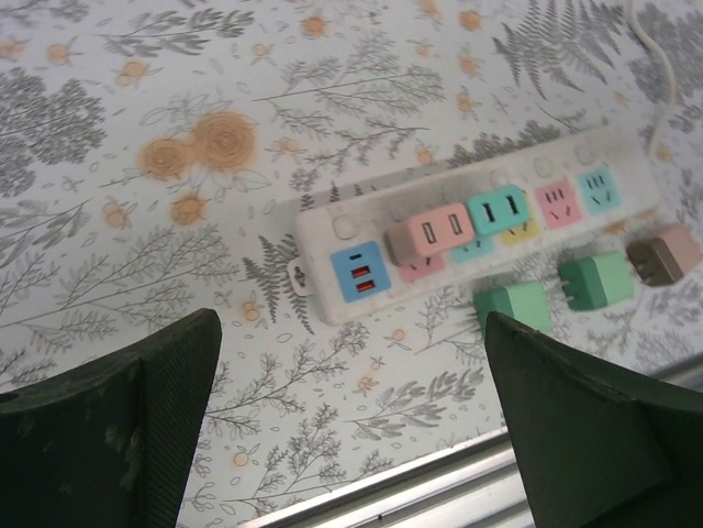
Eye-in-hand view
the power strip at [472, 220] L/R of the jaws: right
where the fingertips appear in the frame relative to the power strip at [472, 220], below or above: below
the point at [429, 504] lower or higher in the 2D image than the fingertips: lower
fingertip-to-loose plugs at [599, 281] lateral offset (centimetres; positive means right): 19
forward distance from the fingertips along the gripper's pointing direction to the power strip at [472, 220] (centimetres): 11
